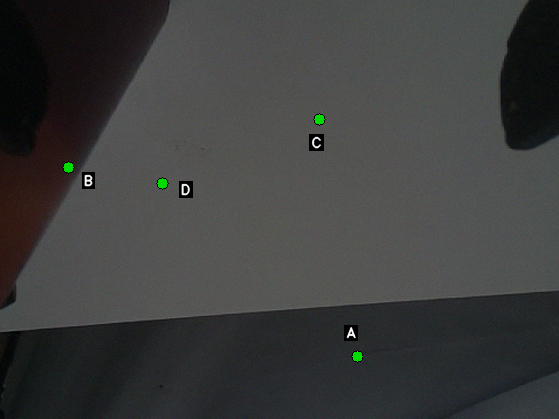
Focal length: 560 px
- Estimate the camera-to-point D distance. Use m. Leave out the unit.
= 0.366
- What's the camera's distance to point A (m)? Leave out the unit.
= 0.983
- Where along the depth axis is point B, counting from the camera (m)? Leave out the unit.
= 0.160
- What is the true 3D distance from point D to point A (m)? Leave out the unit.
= 0.709
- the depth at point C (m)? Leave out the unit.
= 0.295
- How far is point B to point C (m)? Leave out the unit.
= 0.161
